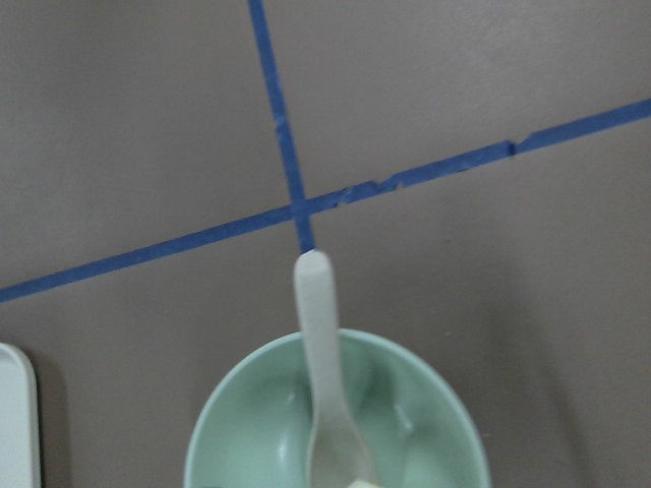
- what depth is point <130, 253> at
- 12.3 in
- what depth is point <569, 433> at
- 9.3 in
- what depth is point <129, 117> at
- 13.1 in
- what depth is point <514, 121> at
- 10.6 in
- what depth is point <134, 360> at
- 11.8 in
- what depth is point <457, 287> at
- 10.3 in
